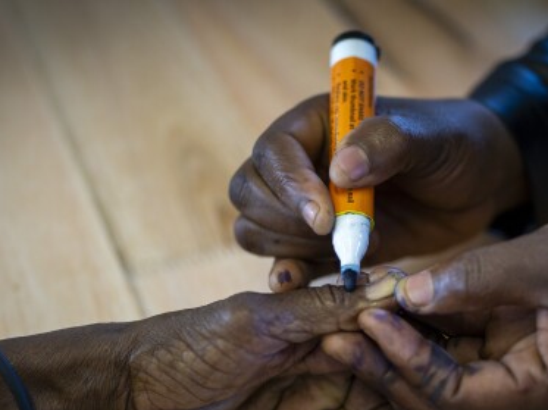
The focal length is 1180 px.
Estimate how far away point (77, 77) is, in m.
0.665
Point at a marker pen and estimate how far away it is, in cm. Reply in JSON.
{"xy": [343, 119], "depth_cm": 48.0}
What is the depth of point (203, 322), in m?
0.464
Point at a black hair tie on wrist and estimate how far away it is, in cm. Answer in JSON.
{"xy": [9, 382], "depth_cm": 45.4}
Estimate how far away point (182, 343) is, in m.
0.465
